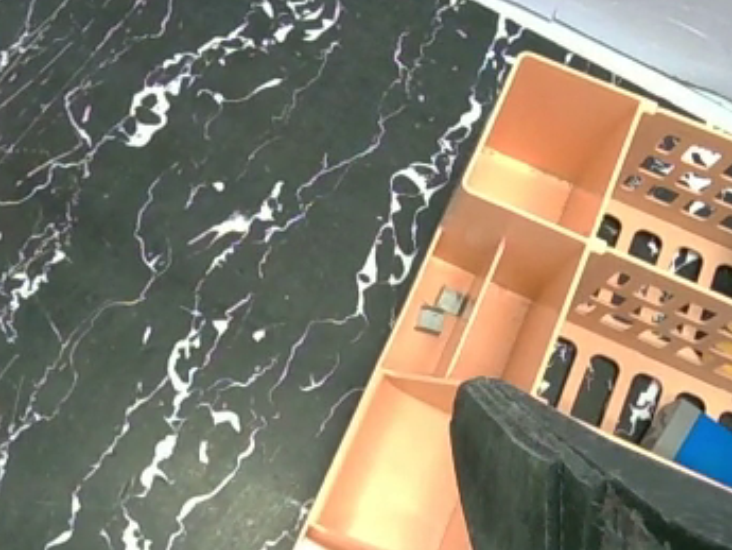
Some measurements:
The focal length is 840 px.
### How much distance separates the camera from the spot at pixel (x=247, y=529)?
0.40 metres.

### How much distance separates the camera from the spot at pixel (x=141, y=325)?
0.43 metres.

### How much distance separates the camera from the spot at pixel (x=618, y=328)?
0.45 metres.

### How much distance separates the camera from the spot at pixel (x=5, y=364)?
0.42 metres.

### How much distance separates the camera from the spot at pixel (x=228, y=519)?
0.41 metres.

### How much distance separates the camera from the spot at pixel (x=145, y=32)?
0.50 metres.

